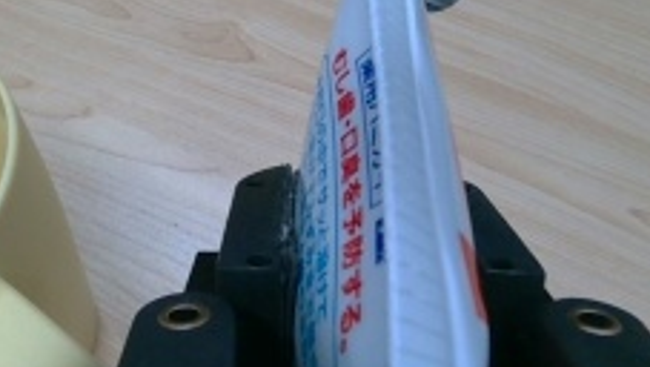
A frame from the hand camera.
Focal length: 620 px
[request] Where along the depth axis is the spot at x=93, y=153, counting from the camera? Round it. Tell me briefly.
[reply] I'd say 25 centimeters.
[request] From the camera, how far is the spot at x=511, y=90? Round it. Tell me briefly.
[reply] It's 28 centimeters away.
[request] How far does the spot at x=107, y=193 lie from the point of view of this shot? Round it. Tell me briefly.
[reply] That's 24 centimeters.
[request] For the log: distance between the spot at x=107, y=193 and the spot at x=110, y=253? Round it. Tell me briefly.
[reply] approx 3 centimeters
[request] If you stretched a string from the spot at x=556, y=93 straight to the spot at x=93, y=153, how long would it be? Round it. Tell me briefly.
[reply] I get 20 centimeters.
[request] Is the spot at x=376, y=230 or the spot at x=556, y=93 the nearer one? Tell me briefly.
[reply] Should be the spot at x=376, y=230.
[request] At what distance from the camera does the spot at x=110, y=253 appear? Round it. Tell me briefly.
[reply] Depth: 23 centimeters.
